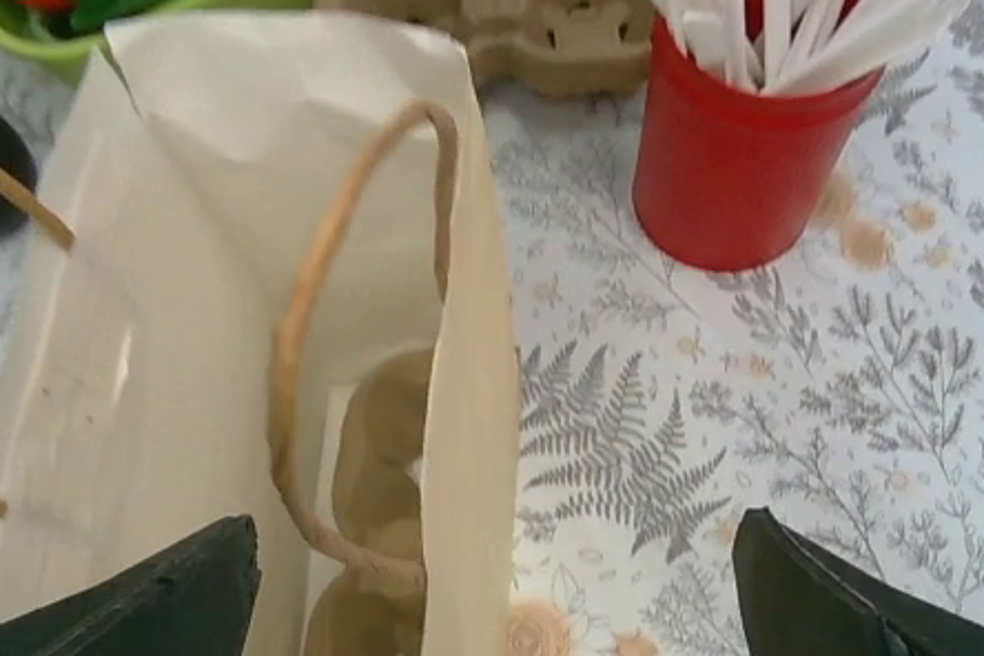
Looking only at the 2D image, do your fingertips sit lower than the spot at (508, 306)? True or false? True.
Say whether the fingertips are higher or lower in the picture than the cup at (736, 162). In the picture, the fingertips appear lower than the cup at (736, 162).
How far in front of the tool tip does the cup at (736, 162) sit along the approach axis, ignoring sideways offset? The cup at (736, 162) is 278 mm ahead.
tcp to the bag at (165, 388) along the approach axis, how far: The bag at (165, 388) is 119 mm ahead.
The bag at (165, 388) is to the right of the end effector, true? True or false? false
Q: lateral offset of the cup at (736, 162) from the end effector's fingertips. 110 mm right or so.
